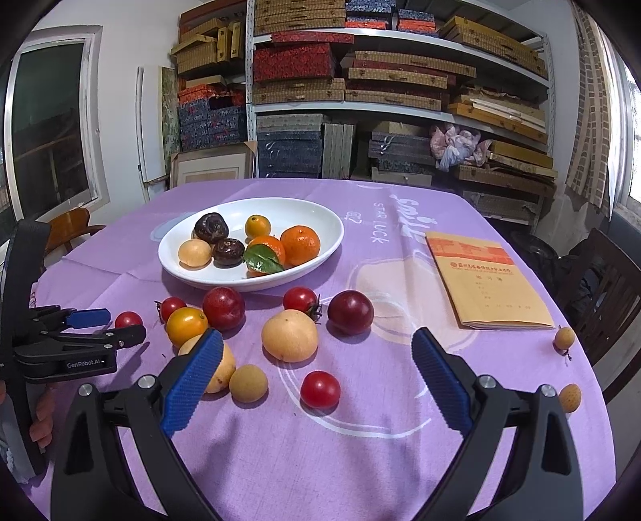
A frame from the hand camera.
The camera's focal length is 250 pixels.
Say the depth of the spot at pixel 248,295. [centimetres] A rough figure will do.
26 centimetres, roughly.
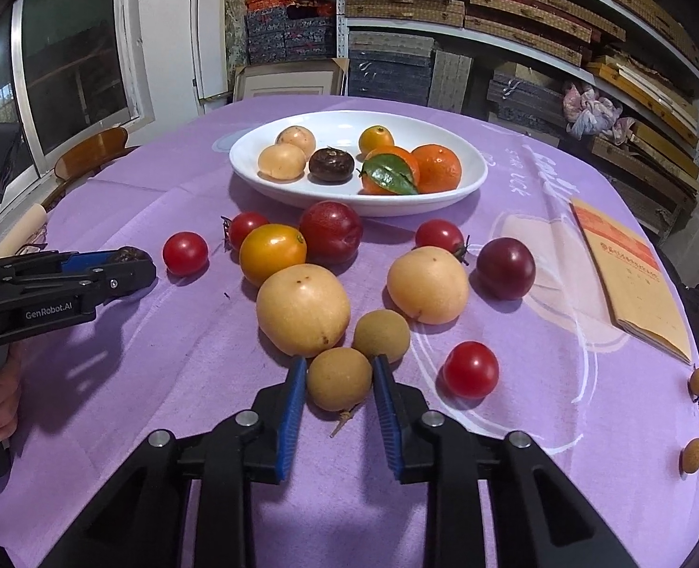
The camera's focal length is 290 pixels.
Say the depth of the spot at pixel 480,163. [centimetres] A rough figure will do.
25 centimetres, roughly.
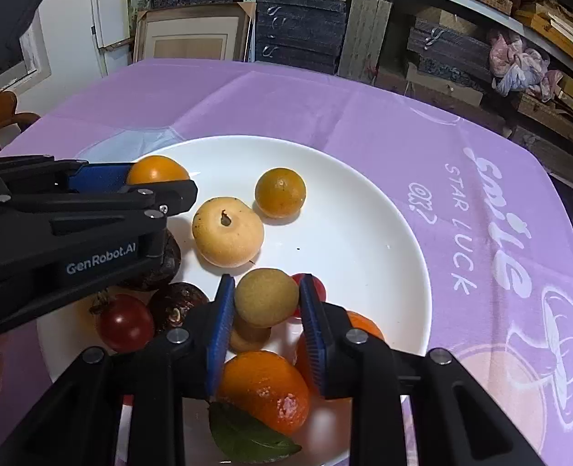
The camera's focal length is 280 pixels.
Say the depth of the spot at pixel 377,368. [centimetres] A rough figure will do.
7 centimetres, roughly.
